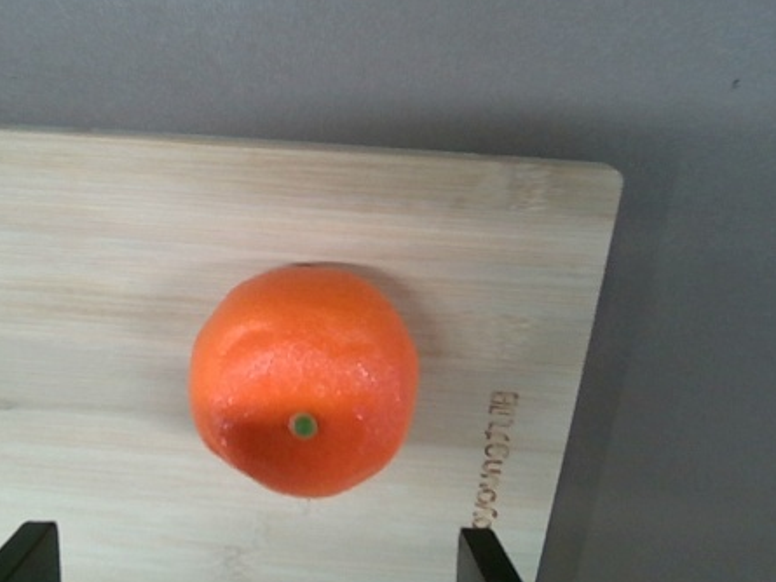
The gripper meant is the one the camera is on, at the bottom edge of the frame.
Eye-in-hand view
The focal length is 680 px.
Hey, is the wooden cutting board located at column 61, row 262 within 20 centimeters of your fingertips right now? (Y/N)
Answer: Y.
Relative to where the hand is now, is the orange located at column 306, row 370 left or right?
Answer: Right.
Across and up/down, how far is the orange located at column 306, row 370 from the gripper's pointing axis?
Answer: Right by 1.1 centimeters, up by 4.1 centimeters.
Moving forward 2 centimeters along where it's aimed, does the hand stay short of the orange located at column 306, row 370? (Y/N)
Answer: Y.
